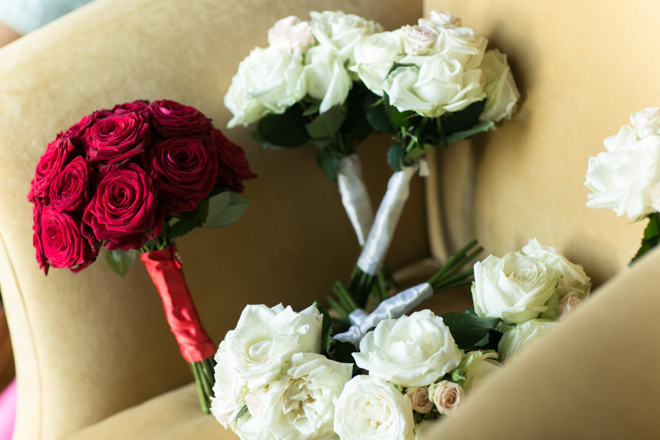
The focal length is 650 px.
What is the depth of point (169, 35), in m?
0.70
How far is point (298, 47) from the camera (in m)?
0.66
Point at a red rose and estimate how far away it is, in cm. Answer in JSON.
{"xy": [125, 208], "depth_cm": 52.4}
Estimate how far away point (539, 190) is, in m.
0.65
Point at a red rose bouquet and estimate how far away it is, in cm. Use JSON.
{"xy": [140, 202], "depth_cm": 52.5}
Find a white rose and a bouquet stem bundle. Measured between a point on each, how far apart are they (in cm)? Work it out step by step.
White rose: pixel (415, 346), depth: about 48.2 cm
Bouquet stem bundle: pixel (182, 319), depth: about 64.2 cm
Difference across the image: about 20.8 cm
Depth difference = 64.2 - 48.2 = 16.0 cm
Total distance = sqrt(difference across the image^2 + depth difference^2) = sqrt(20.8^2 + 16.0^2) = 26.2 cm
